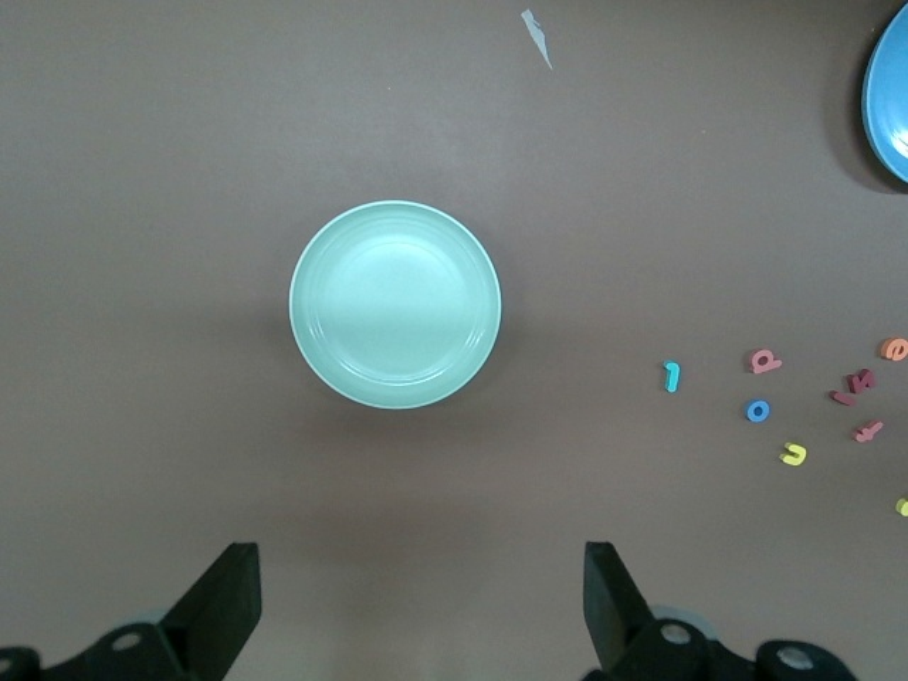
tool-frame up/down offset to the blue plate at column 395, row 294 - up: 8.0 centimeters
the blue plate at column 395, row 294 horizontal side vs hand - left
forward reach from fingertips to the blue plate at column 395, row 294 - 37.7 centimeters
